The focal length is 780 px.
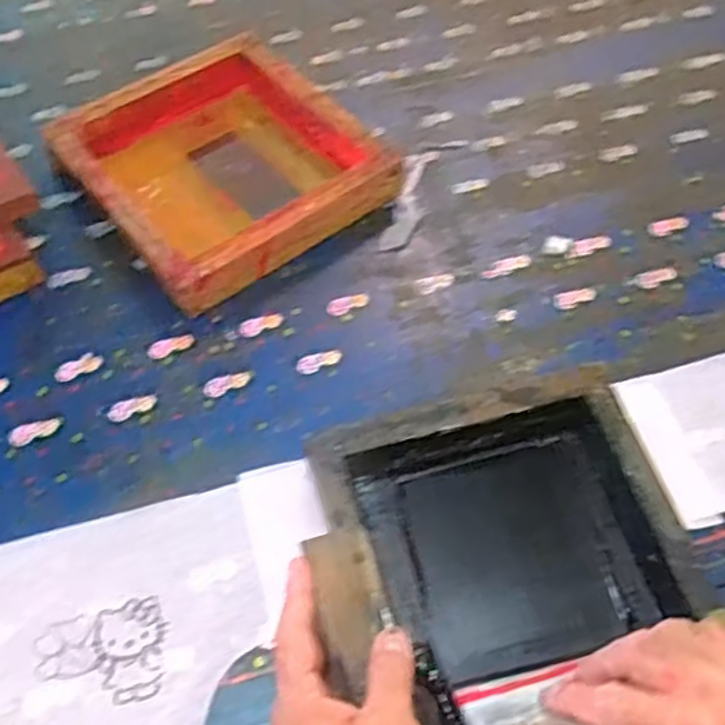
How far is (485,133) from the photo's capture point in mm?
800

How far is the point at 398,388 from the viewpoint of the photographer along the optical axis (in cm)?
62.8

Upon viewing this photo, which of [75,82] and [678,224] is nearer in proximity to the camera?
[678,224]

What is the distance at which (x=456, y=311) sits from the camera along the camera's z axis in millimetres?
674

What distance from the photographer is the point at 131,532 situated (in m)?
0.563

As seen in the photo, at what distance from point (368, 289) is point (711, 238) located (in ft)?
1.042

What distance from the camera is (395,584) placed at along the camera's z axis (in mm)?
538

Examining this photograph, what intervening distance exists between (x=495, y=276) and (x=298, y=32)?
1.360 feet

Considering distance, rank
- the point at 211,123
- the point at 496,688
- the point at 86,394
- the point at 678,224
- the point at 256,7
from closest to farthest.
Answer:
the point at 496,688 < the point at 86,394 < the point at 678,224 < the point at 211,123 < the point at 256,7

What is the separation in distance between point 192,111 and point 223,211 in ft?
0.407

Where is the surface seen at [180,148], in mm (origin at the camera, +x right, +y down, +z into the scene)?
(-183, -215, 787)

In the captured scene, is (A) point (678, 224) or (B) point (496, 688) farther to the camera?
(A) point (678, 224)

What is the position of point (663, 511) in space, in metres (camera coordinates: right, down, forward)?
(0.200, 0.099, 0.521)

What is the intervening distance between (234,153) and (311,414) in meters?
0.317

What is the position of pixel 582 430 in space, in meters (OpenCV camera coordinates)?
(0.159, 0.049, 0.570)

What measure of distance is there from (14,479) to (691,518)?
0.504 meters

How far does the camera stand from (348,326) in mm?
665

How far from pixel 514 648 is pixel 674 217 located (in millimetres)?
425

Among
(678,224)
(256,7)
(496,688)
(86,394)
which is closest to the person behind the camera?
(496,688)

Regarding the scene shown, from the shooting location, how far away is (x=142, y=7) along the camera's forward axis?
36.77 inches

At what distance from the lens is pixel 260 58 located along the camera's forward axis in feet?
2.656

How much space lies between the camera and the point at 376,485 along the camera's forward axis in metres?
0.571

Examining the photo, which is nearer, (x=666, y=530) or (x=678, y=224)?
(x=666, y=530)
